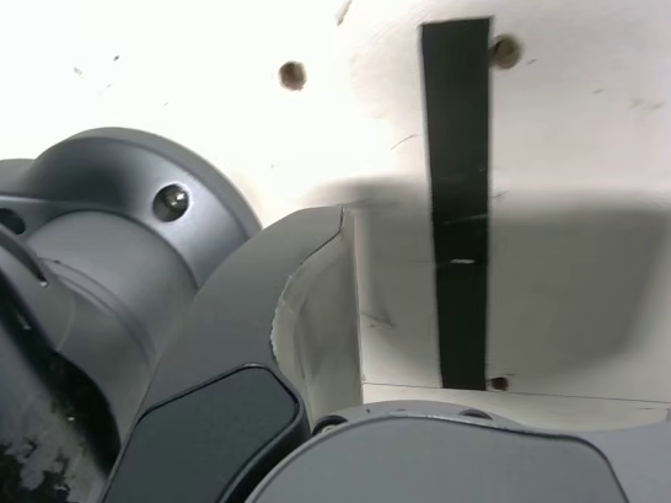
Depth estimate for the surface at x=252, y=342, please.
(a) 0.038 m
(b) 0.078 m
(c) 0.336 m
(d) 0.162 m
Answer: b
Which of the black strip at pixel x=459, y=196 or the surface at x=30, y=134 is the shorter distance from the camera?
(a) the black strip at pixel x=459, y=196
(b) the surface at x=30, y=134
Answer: a
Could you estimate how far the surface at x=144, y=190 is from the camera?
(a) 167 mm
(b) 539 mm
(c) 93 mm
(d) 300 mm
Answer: a
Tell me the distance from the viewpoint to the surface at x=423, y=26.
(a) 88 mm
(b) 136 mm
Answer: b
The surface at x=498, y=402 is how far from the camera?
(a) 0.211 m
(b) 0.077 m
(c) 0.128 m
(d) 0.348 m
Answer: a
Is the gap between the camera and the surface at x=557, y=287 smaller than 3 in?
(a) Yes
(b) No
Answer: b
